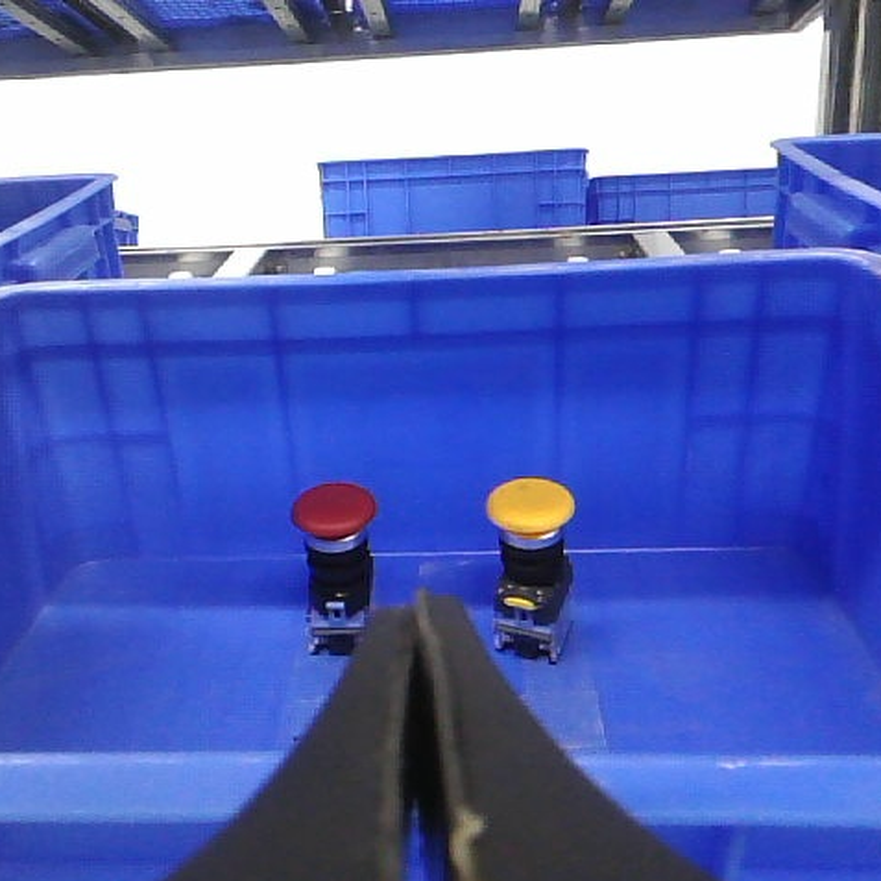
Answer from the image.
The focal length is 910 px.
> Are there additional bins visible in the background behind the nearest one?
Yes, additional bins are visible in the background.
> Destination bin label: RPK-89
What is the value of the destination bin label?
The destination bin label is RPK-89.
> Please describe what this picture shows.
The picture shows a red and a yellow mushroom-head push button standing upright in a blue plastic bin, with dark gripper fingers in the foreground and more blue bins behind.
> What depth does the camera see the yellow button at pixel (x=531, y=503) at in inches?
Approx. 15.7 inches
> How far away does the red button at pixel (x=333, y=512) sit from the point where this was shot in inches?
Approx. 16.0 inches
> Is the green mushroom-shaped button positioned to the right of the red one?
The mushroom-shaped button to the right of the red one is yellow, not green.
